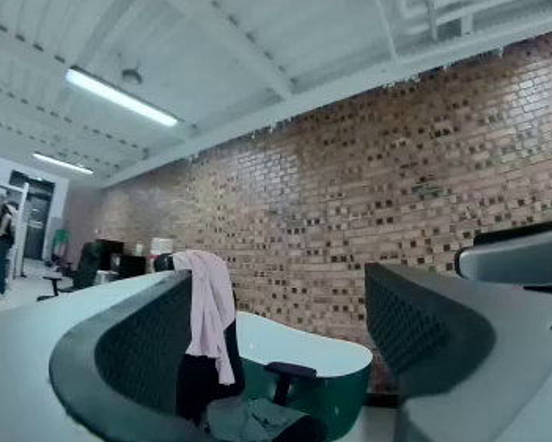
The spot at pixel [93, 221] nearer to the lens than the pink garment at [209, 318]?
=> No.
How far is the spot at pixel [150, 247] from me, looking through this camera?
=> Approx. 3.43 m.
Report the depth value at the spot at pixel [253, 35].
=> Approx. 1.61 m.
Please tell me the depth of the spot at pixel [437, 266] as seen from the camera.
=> Approx. 1.44 m.
